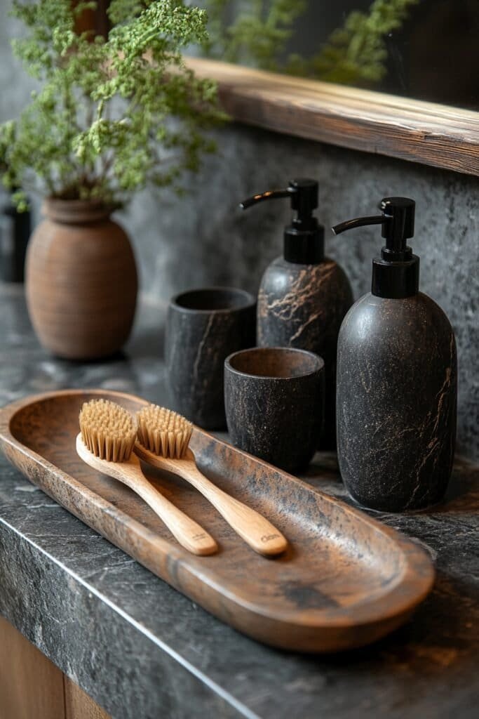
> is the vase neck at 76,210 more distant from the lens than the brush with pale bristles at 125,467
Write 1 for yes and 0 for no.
1
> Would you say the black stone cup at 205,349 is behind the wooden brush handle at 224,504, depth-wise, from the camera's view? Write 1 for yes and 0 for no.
1
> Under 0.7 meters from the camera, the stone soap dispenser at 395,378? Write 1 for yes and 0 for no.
0
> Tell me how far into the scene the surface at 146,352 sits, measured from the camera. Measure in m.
Estimated at 1.288 meters.
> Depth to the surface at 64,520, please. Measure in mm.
Close to 962 millimeters.
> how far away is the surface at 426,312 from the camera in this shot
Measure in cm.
The surface at 426,312 sits about 92.6 centimeters away.
